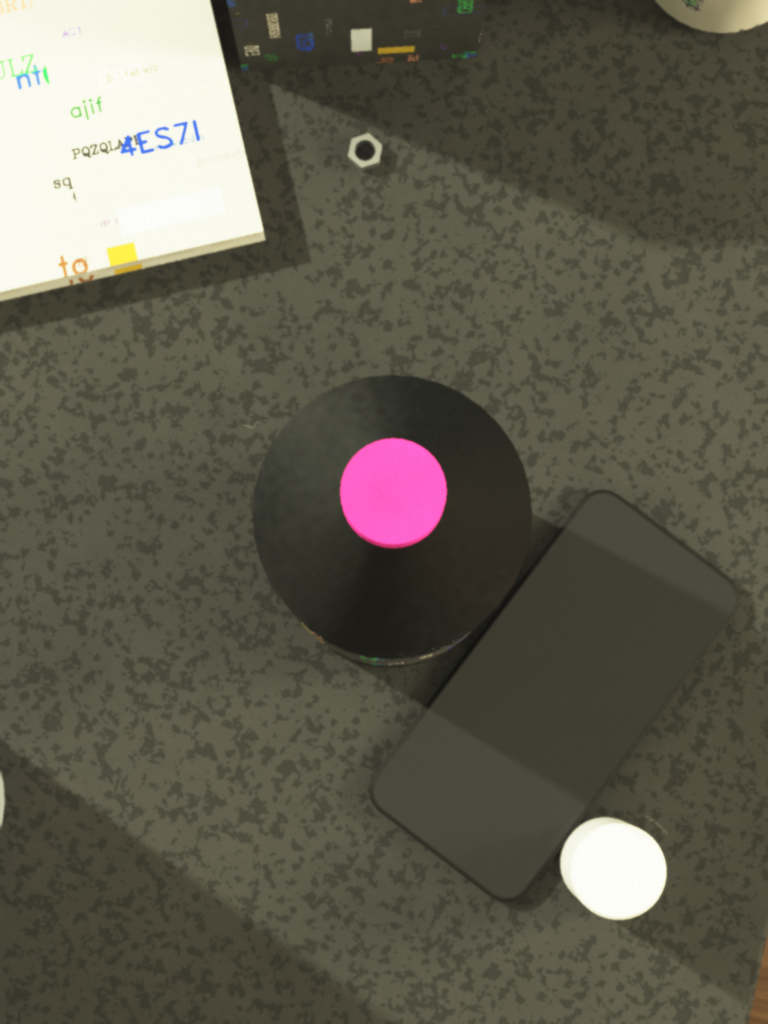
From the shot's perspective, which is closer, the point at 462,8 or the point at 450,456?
the point at 450,456

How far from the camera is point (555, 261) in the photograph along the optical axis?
3.330 ft

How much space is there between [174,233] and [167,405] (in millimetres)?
71

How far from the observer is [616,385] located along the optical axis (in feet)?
3.316

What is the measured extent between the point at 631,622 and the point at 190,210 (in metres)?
0.244

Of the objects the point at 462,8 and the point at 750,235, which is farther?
the point at 750,235

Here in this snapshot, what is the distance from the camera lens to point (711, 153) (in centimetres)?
101.9

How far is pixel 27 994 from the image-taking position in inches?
39.00

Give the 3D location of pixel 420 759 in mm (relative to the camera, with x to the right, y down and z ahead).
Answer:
(15, 100, 990)

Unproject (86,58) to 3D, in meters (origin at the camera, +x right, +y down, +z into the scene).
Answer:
(-0.121, -0.185, 1.002)

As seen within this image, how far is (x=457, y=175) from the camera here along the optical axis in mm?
1018

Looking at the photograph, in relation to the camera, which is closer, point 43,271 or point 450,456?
point 450,456

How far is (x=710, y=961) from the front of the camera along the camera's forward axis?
99.2 centimetres

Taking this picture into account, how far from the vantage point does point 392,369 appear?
1011mm

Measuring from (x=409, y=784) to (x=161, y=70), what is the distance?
30.6cm

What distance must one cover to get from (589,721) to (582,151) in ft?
0.772

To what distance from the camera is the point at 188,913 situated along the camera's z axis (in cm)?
99.3
